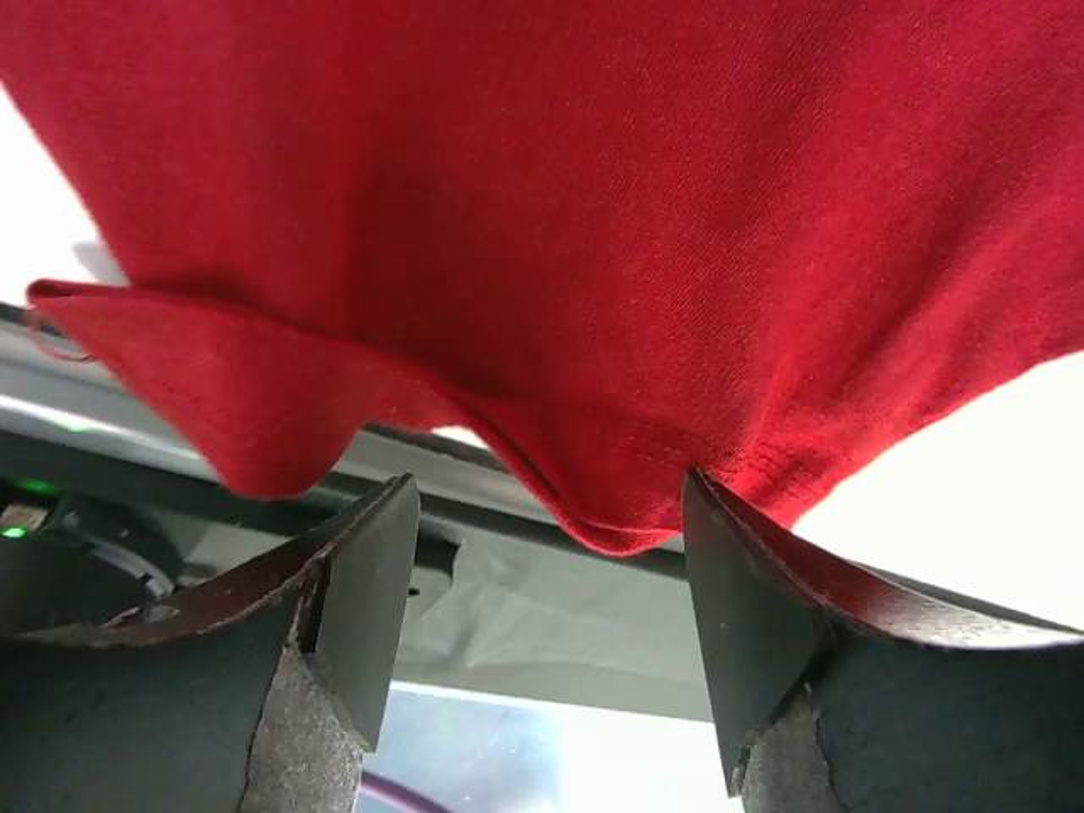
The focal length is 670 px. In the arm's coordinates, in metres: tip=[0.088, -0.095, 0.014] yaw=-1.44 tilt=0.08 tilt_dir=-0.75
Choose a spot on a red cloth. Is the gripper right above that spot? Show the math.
Red cloth: pixel (641, 241)
Spot straight below the gripper: (542, 459)
Error right in the image ≈ 0.017 m
Error up in the image ≈ 0.060 m
Image right, in the arm's axes = (cos(yaw), sin(yaw)) = (cos(-1.44), sin(-1.44)) = (0.130, -0.991)
Image up, in the arm's axes = (-sin(yaw), cos(yaw)) = (0.991, 0.130)
Move = error right × image right + error up × image up = 0.017 × (0.130, -0.991) + 0.060 × (0.991, 0.130) = (0.062, -0.009) m
New position = tip + move = (0.088, -0.095) + (0.062, -0.009) = (0.150, -0.104) m
Distance to move = √(0.062² + (-0.009)²) = 0.063 m
Lined up (within 0.02 m)? 0.063 ≥ 0.02, so no
